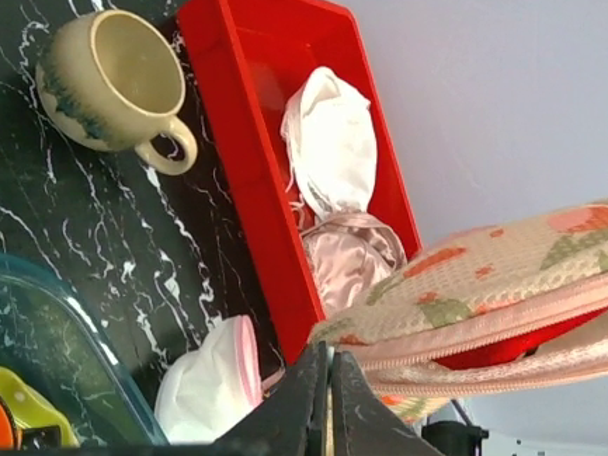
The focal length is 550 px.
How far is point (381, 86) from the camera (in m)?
0.838
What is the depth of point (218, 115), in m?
0.578
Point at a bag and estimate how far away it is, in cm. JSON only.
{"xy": [566, 302], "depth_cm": 15.7}
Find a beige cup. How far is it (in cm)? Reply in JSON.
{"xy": [122, 107], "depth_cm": 39.8}
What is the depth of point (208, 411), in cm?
45.4
